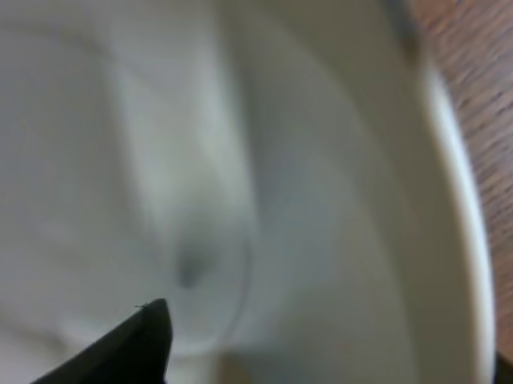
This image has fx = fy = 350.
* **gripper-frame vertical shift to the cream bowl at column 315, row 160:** up: 4 cm
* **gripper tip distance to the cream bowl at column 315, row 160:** 4 cm
